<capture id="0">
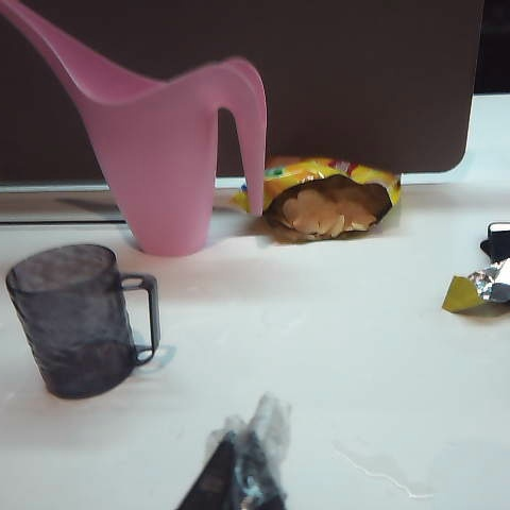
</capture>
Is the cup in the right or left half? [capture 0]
left
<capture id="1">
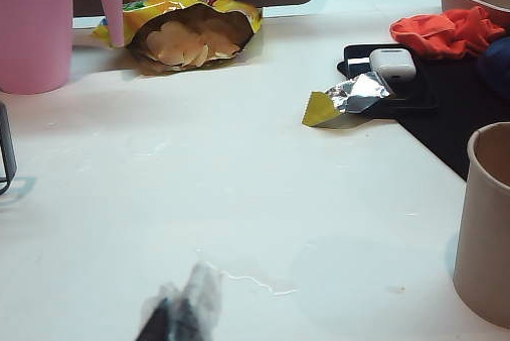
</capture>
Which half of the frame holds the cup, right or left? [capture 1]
right
